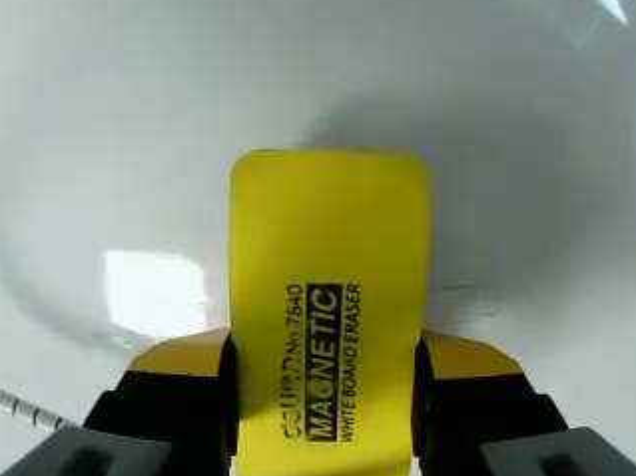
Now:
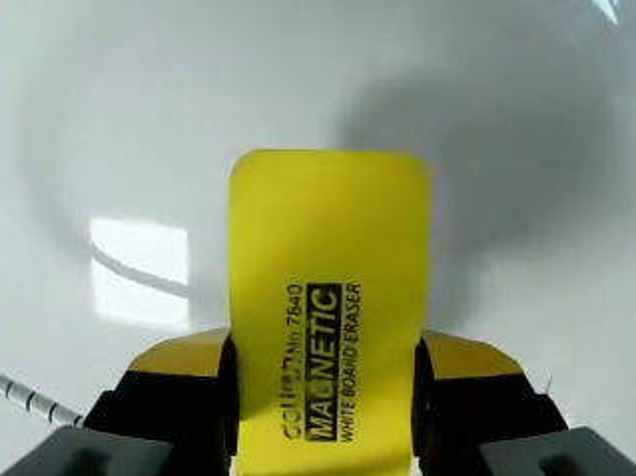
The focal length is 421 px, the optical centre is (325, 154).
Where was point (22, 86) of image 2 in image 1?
[8, 124]
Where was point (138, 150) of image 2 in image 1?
[125, 189]
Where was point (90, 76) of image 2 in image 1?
[73, 113]
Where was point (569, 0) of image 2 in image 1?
[578, 3]
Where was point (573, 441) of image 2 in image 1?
on the gripper
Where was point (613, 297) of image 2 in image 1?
out of view
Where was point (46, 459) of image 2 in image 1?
on the gripper
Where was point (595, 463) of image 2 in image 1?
on the gripper
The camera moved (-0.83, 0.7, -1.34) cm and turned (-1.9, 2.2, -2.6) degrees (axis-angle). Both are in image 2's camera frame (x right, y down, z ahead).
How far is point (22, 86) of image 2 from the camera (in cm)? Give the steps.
Same point in image 1: (8, 124)
Lens distortion: too large to triangulate
Depth ≈ 17.3 cm
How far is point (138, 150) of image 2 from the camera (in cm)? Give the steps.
Same point in image 1: (125, 189)
Lens distortion: too large to triangulate
Depth ≈ 17.3 cm
